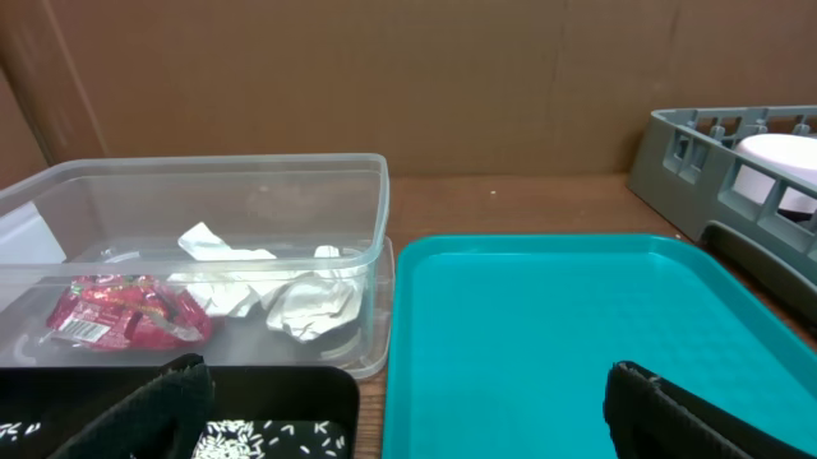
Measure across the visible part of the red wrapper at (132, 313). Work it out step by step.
Physical size ~ 10.4 cm
Edges: (52, 313), (204, 313)
Size in pixels = 204 - 52 = 152 px
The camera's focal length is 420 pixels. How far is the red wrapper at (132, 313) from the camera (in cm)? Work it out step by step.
Distance from the camera = focal length * physical size / size in pixels = 420 * 10.4 / 152 = 28.7 cm
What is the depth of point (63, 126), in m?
0.606
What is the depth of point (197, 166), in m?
0.393
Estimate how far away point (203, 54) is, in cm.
54.9
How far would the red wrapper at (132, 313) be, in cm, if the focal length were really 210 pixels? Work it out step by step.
Distance from the camera = focal length * physical size / size in pixels = 210 * 10.4 / 152 = 14.4 cm
